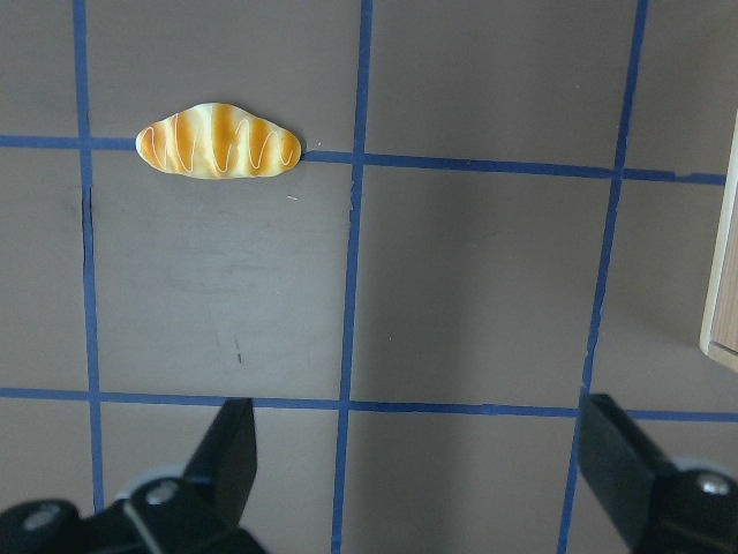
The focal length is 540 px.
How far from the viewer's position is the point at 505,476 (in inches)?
21.95

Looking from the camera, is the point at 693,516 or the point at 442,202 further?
the point at 442,202

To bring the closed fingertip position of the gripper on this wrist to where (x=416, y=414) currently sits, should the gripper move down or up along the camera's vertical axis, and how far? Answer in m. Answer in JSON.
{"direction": "down", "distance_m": 0.101}

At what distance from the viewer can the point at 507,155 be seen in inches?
19.38

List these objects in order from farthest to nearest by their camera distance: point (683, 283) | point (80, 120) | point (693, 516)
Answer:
point (683, 283), point (80, 120), point (693, 516)

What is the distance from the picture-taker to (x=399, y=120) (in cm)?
48.2

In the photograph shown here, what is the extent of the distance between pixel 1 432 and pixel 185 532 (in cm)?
56.6

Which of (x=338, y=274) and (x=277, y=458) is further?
(x=277, y=458)

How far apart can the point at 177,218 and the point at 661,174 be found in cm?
44.9

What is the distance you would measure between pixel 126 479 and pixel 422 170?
0.423m

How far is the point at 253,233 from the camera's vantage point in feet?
1.629

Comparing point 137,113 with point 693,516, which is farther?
point 137,113

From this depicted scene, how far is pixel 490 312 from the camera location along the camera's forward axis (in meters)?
0.522

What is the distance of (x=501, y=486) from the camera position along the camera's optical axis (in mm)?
560

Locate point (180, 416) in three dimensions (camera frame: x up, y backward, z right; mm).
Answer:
(-138, -529, -194)

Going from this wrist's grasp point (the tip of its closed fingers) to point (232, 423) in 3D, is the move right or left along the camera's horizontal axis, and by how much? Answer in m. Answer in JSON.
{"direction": "left", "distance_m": 0.046}

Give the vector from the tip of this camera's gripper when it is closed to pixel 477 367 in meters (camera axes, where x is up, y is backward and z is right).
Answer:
(-0.052, -0.373, 0.087)

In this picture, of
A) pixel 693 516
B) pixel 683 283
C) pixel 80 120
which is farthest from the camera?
pixel 683 283

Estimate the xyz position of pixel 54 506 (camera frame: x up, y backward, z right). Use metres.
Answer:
(-0.040, -0.094, -0.057)

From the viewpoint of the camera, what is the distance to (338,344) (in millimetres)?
521

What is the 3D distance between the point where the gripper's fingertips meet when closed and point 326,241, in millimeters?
354

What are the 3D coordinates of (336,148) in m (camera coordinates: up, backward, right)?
(0.114, -0.484, -0.038)

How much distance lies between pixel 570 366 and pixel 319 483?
0.278 m

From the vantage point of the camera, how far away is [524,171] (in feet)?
1.627

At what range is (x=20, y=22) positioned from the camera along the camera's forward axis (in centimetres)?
45.2

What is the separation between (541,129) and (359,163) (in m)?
0.168

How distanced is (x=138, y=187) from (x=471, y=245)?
30.7 cm
